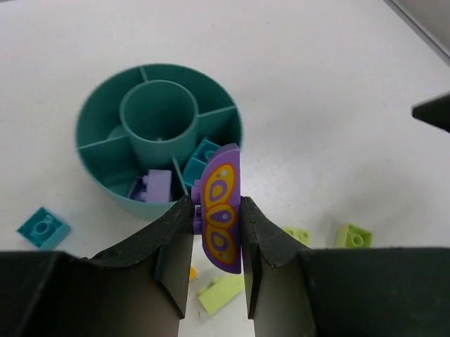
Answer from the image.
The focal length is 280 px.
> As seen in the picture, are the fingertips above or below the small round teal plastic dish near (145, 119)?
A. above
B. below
B
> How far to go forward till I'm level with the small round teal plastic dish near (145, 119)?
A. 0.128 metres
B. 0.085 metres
A
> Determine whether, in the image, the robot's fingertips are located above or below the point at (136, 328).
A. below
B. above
B
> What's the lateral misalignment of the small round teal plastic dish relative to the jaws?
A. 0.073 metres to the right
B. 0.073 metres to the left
B
